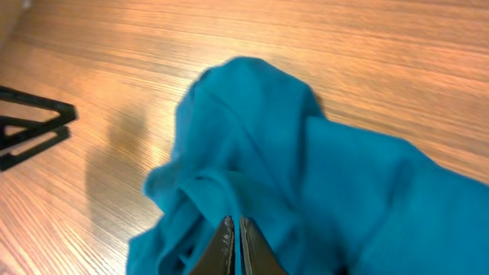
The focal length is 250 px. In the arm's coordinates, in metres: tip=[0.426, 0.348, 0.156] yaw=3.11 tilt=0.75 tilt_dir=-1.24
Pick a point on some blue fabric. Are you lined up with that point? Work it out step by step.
Blue fabric: at (357, 206)
Going straight down, the gripper lands at: (289, 215)
Offset right in the image ≈ 0.055 m
Offset up in the image ≈ 0.007 m
Image right, in the arm's axes = (cos(yaw), sin(yaw)) = (cos(3.11), sin(3.11)) = (-1.000, 0.032)
Image up, in the arm's axes = (-sin(yaw), cos(yaw)) = (-0.032, -1.000)
Move = offset right × image right + offset up × image up = 0.055 × (-1.000, 0.032) + 0.007 × (-0.032, -1.000) = (-0.055, -0.005) m
Goal = tip + move = (0.426, 0.348) + (-0.055, -0.005) = (0.371, 0.343) m
Distance to move = √((-0.055)² + (-0.005)²) = 0.055 m
Lined up (within 0.02 m)? 0.055 ≥ 0.02, so no
